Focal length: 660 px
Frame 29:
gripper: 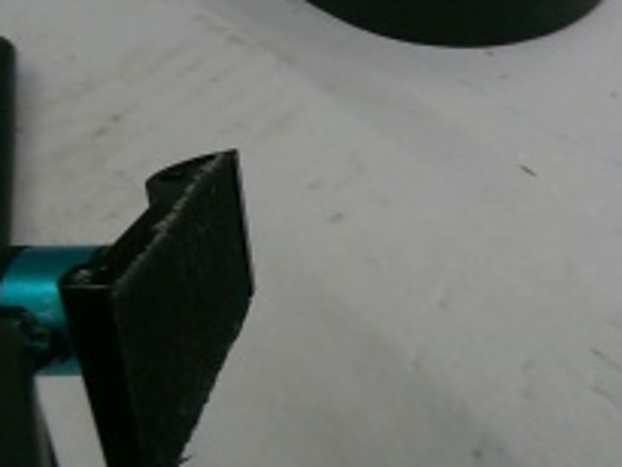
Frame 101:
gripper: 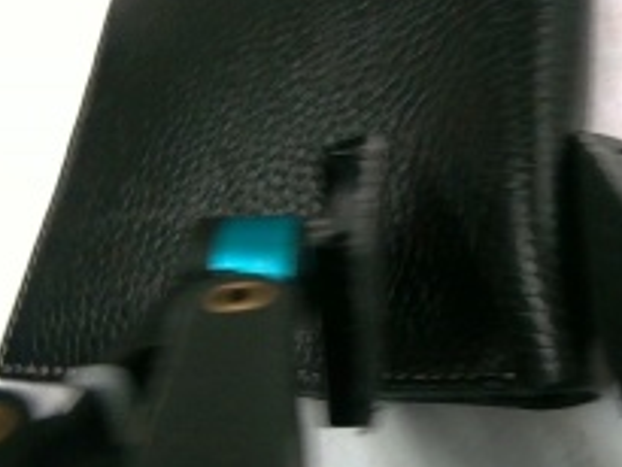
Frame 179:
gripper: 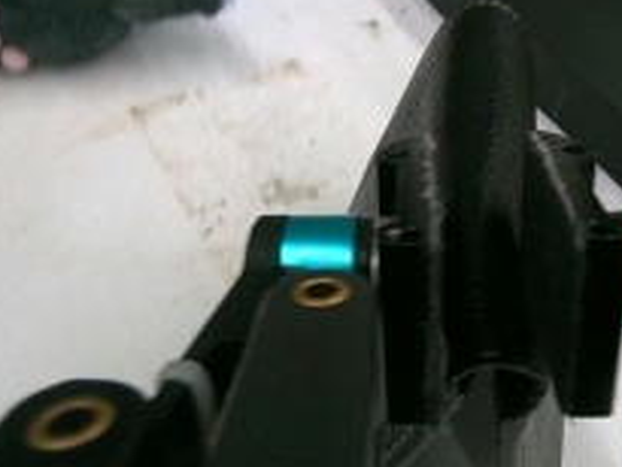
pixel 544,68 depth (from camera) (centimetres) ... 26.8
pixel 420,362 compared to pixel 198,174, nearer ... pixel 420,362
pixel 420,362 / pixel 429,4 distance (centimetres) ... 28.1
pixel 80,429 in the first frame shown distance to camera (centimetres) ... 16.7
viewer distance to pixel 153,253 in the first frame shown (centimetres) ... 8.3
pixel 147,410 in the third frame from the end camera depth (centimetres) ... 8.1
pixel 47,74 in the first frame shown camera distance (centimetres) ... 25.0
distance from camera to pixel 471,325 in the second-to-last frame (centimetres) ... 9.0
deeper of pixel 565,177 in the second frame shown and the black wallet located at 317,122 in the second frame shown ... black wallet located at 317,122 in the second frame shown
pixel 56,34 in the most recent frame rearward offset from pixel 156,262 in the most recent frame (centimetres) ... 4.1
